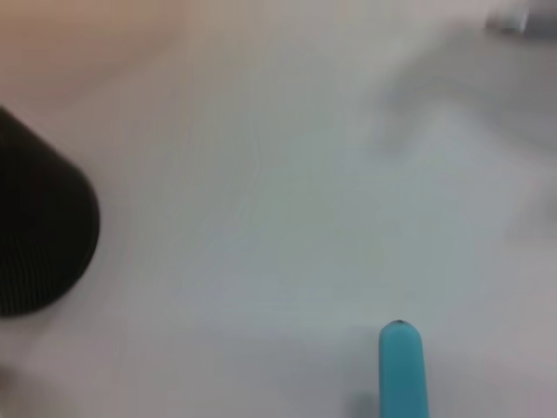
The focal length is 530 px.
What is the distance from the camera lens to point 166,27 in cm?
27.8

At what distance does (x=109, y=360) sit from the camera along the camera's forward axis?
0.765 feet

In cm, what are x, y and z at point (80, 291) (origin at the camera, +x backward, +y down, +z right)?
(-24.3, 3.6, -8.7)

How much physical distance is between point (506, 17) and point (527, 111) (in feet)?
0.155

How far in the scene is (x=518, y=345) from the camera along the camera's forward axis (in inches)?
8.75

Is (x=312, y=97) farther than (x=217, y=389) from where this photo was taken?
Yes

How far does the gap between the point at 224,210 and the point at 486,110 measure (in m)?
0.132

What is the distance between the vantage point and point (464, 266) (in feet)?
0.762

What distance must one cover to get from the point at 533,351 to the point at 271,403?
11.0 centimetres

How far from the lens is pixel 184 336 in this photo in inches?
9.20

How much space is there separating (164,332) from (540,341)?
159 millimetres

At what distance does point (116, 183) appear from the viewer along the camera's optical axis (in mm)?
257

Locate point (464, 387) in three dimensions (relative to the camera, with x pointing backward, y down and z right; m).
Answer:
(-0.219, 0.072, 0.078)

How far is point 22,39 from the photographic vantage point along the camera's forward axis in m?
0.283

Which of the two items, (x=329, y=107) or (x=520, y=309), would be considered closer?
(x=520, y=309)

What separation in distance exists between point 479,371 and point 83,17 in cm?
25.9

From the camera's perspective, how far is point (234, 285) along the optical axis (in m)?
0.238

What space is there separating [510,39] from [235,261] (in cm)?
16.9

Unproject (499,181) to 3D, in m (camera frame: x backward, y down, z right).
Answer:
(-0.241, -0.014, 0.102)

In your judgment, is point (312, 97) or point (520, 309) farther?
point (312, 97)

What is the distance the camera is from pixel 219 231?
0.246 m
